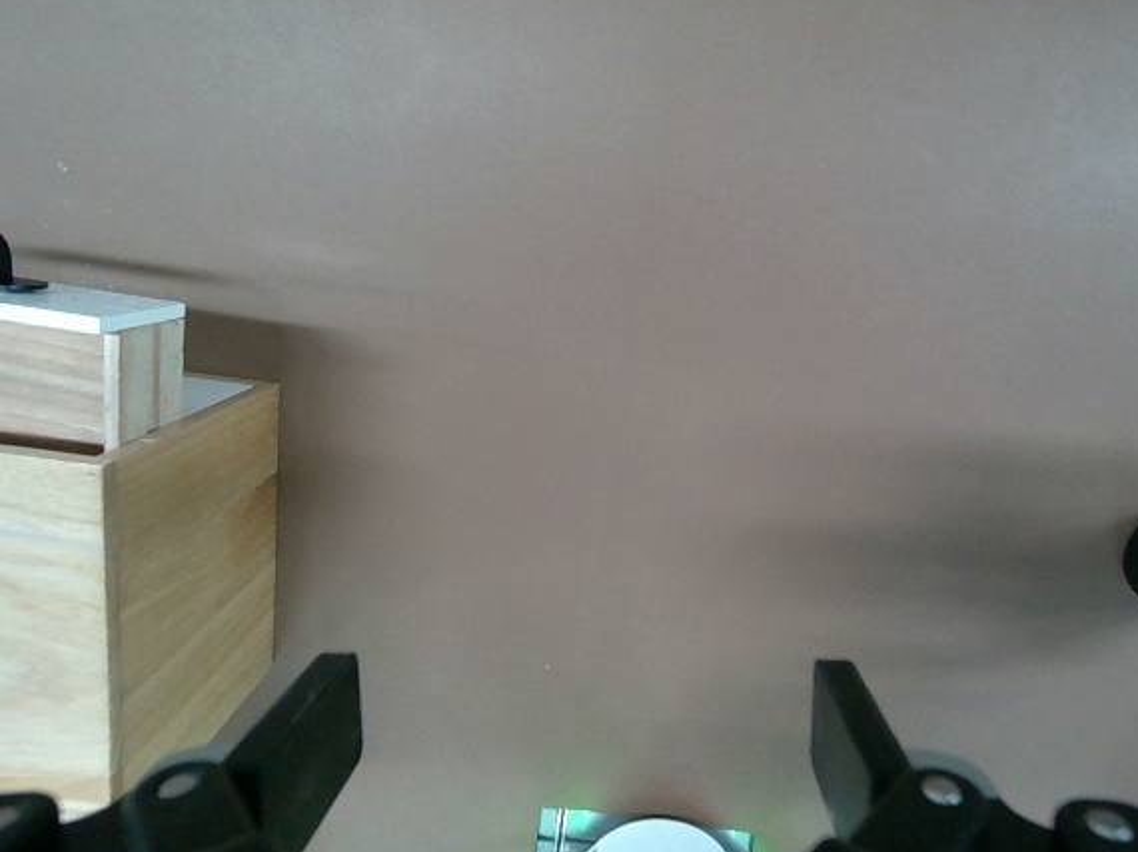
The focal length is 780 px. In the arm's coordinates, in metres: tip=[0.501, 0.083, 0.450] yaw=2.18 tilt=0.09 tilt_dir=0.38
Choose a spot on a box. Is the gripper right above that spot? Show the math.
Box: at (142, 571)
Where the gripper would land: (635, 354)
Gap right in the picture ~ -0.291 m
Gap up in the picture ~ -0.099 m
Picture right, in the arm's axes = (cos(yaw), sin(yaw)) = (cos(2.18), sin(2.18)) = (-0.572, 0.820)
Picture up, in the arm's axes = (-sin(yaw), cos(yaw)) = (-0.820, -0.572)
Move = gap right * picture right + gap up * picture up = -0.291 * (-0.572, 0.820) + (-0.099) * (-0.820, -0.572) = (0.248, -0.182) m
Target = tip + move = (0.501, 0.083) + (0.248, -0.182) = (0.749, -0.099) m
Length of the move = sqrt(0.248**2 + (-0.182)**2) = 0.308 m
Lined up (within 0.02 m)? 0.308 >= 0.02, so no
